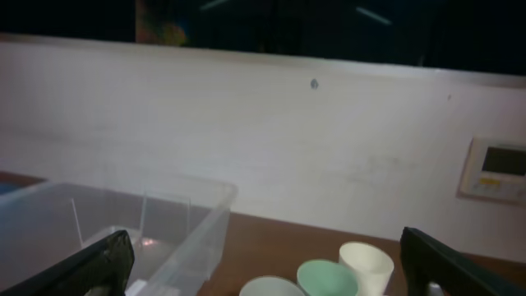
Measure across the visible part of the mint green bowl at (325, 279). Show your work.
Physical size ≈ 7.4 cm
Edges: (297, 277), (355, 277)
Apparent size = 355 − 297 = 58 px
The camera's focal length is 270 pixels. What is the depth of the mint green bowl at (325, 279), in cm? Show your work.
Depth = focal length × physical size ÷ apparent size = 270 × 7.4 ÷ 58 = 34.4 cm
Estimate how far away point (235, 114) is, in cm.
62.5
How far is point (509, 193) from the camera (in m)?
0.56
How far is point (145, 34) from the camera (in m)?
0.66
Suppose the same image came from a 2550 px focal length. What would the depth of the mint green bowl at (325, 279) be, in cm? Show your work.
Depth = focal length × physical size ÷ apparent size = 2550 × 7.4 ÷ 58 = 325.3 cm
